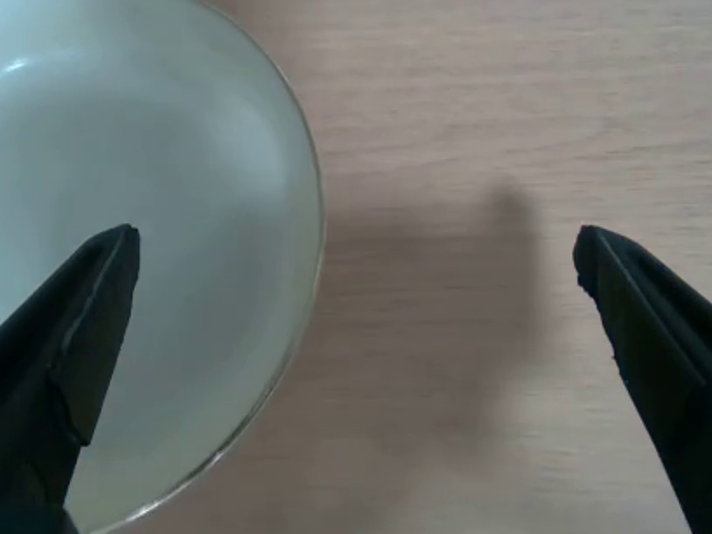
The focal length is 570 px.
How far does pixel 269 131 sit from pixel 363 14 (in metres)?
0.044

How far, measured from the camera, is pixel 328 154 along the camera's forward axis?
0.143 m

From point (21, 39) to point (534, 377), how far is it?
147mm

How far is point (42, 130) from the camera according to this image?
0.472 feet

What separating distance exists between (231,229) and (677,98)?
0.116 metres

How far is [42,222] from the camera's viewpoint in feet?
0.449

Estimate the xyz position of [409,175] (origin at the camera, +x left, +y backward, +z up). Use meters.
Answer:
(-0.013, -0.141, 0.022)

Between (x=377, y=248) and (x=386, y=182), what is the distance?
0.017 meters

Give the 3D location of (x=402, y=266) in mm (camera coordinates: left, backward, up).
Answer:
(-11, -134, 0)

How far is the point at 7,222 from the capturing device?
0.449 feet

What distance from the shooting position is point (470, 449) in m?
0.123

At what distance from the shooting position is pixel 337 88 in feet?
0.486

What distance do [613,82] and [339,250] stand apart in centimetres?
8.3

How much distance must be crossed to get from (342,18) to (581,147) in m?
0.071

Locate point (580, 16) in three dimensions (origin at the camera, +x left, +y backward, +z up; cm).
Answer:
(-5.9, -15.5, 6.7)

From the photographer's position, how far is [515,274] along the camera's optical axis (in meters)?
0.134

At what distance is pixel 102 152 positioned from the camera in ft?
0.466

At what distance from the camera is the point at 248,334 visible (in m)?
0.129
